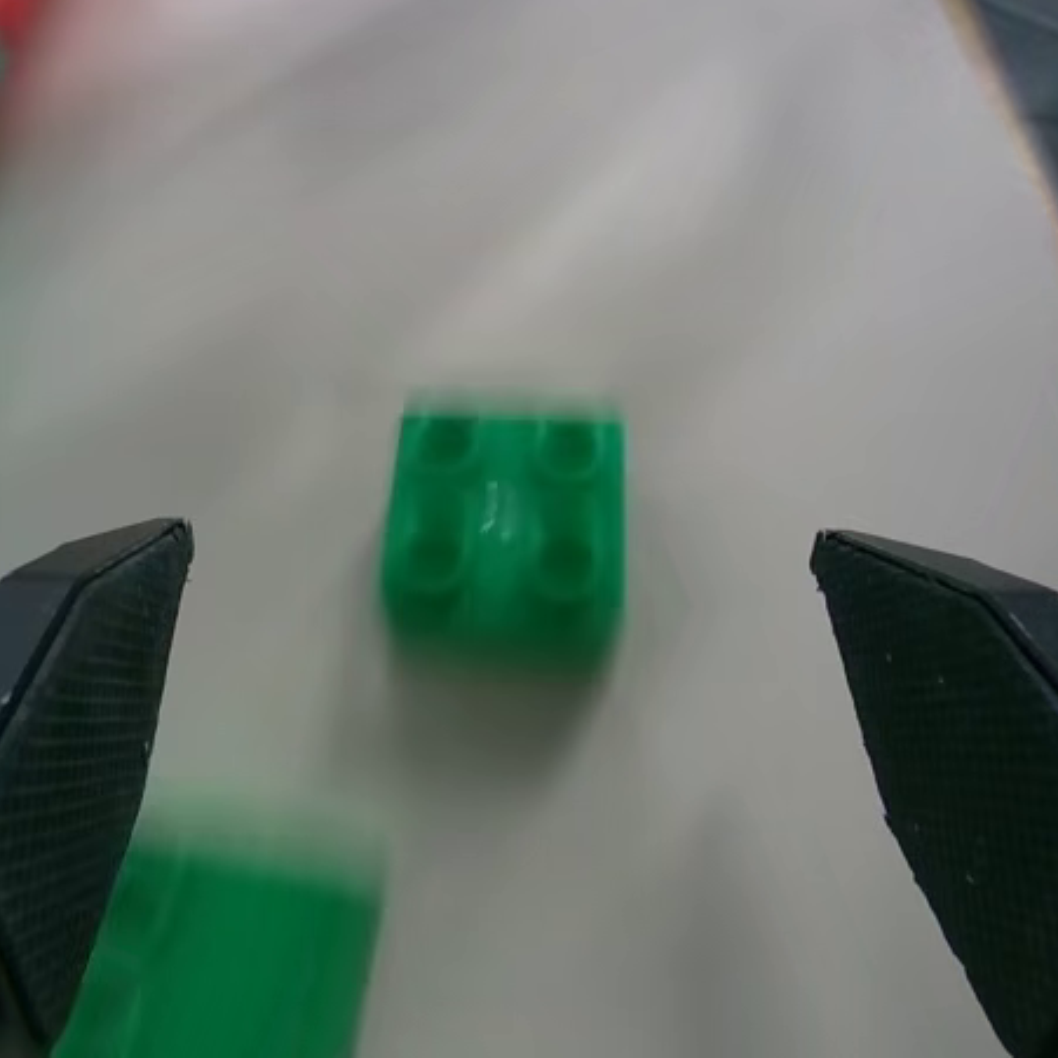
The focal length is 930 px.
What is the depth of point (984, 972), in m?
0.071
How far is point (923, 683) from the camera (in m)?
0.081
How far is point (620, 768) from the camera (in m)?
0.127
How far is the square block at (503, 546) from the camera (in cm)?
14.1
